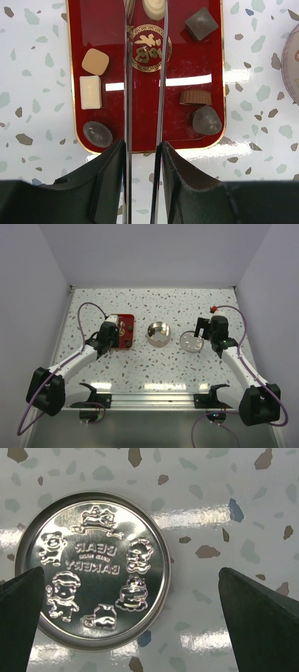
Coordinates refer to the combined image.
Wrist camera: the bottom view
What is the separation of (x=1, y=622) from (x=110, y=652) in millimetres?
186

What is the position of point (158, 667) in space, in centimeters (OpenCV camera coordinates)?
(0.8, 9.4, 27.3)

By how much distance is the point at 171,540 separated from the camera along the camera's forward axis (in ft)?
0.890

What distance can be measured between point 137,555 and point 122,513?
3.9 centimetres

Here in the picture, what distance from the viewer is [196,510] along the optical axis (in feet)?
0.887

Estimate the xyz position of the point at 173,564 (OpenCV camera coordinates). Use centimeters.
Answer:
(2.2, 0.4, 27.2)

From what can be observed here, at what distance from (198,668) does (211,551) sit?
10.3 cm

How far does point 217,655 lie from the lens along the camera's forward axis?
0.272 metres

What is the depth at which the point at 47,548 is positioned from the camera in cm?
27.1

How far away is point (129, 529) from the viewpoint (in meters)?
0.269

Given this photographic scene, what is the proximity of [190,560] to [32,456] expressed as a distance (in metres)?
0.177

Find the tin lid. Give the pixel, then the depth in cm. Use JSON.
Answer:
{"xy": [91, 570], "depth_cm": 27.1}

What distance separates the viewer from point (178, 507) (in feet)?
0.888

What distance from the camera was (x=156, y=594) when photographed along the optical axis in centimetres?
26.9

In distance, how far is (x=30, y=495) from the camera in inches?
10.79
